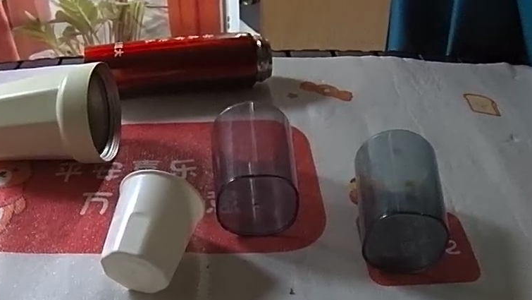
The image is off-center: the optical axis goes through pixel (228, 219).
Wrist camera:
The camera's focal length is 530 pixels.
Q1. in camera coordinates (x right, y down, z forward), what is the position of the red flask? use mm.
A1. (-21, -162, 521)

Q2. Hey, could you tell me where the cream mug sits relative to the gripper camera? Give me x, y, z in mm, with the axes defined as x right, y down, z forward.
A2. (-133, -86, 423)

